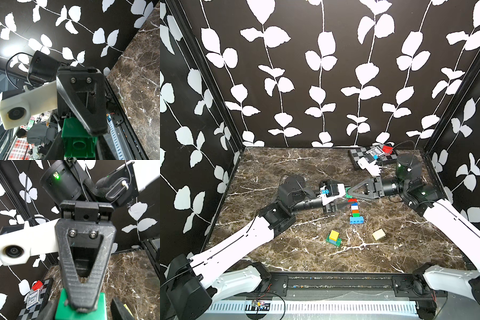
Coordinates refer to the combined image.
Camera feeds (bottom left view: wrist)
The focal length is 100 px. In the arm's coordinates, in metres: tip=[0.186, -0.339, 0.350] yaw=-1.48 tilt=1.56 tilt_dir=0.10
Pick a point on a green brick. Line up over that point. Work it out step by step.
Green brick: pixel (81, 318)
Where the gripper would land: (82, 301)
Gap right in the picture ≈ 0.008 m
Gap up in the picture ≈ -0.027 m
Picture right, in the arm's axes = (cos(yaw), sin(yaw)) = (cos(-1.48), sin(-1.48)) = (0.091, -0.996)
Picture up, in the arm's axes = (-sin(yaw), cos(yaw)) = (0.996, 0.091)
Move = gap right × picture right + gap up × picture up = 0.008 × (0.091, -0.996) + (-0.027) × (0.996, 0.091) = (-0.026, -0.010) m
Goal = tip + move = (0.186, -0.339) + (-0.026, -0.010) = (0.160, -0.349) m
Distance to move = √((-0.026)² + (-0.010)²) = 0.028 m
Lined up before the move (within 0.02 m)? 0.028 ≥ 0.02, so no
